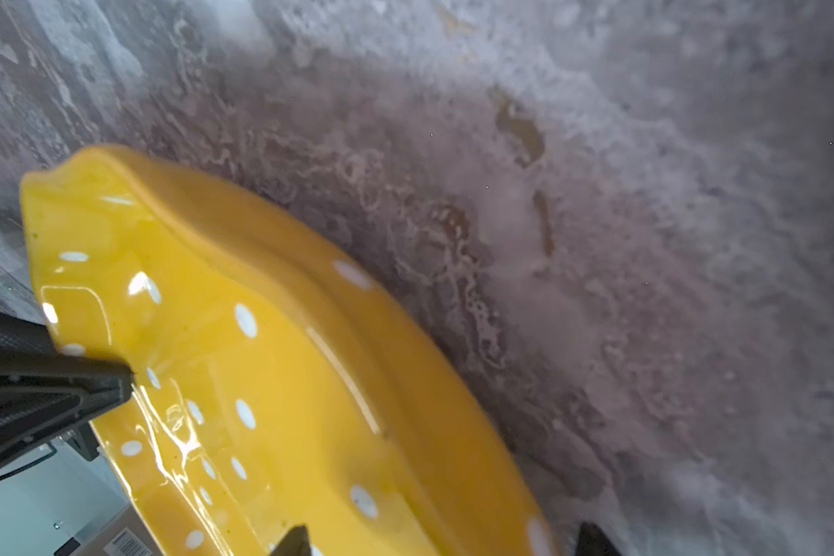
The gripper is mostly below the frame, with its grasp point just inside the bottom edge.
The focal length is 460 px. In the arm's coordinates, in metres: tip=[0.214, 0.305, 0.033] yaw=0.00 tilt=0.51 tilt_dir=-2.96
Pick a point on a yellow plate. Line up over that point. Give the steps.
Yellow plate: at (251, 465)
Going straight down, the gripper lands at: (483, 468)
Error right in the image ≈ -0.074 m
Error up in the image ≈ -0.029 m
Image right, in the arm's axes = (cos(yaw), sin(yaw)) = (cos(0.00), sin(0.00)) = (1.000, 0.000)
Image up, in the arm's axes = (-sin(yaw), cos(yaw)) = (0.000, 1.000)
Move = error right × image right + error up × image up = -0.074 × (1.000, 0.000) + (-0.029) × (0.000, 1.000) = (-0.074, -0.029) m
New position = tip + move = (0.214, 0.305) + (-0.074, -0.029) = (0.140, 0.276) m
Distance to move = √((-0.074)² + (-0.029)²) = 0.079 m
Lined up to begin with (within 0.02 m)? 0.079 ≥ 0.02, so no
